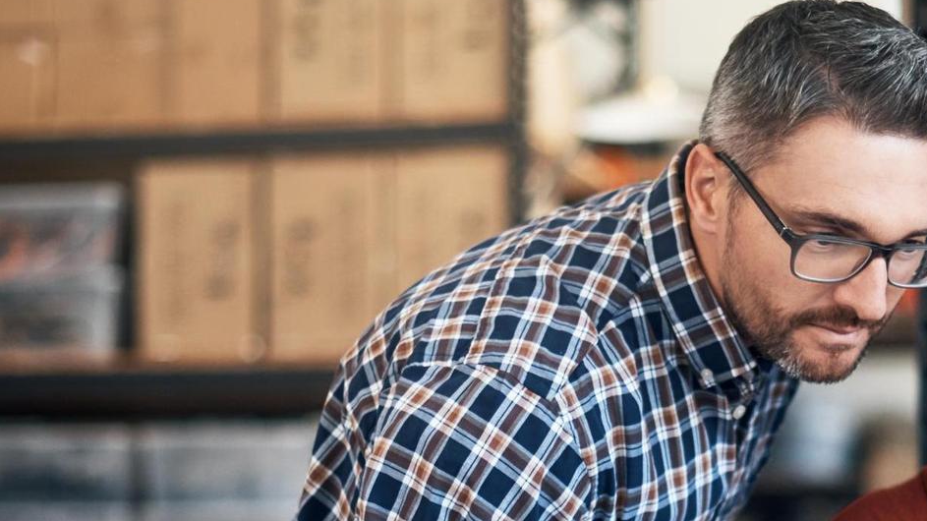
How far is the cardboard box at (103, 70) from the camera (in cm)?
367.2
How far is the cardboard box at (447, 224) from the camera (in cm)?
350.4
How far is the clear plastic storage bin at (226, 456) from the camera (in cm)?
366.8
